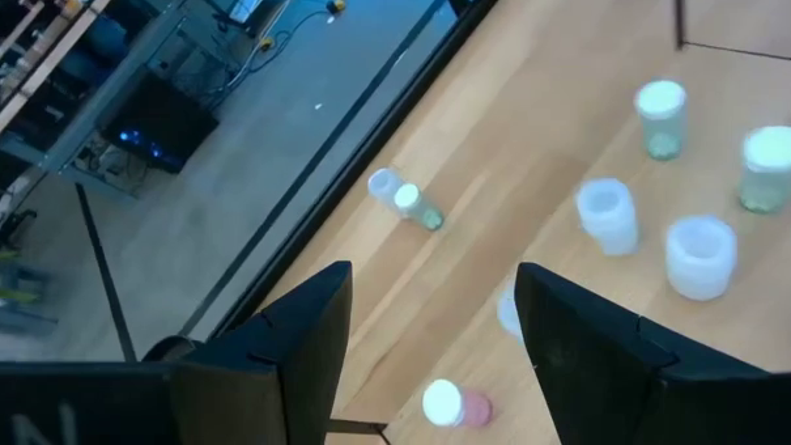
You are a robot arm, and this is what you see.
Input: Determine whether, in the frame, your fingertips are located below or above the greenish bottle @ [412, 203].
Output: Below.
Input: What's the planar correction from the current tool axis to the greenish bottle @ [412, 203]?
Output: Right by 0.4 centimeters, down by 7.4 centimeters.
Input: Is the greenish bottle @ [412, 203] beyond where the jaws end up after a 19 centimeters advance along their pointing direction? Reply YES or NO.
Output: YES.
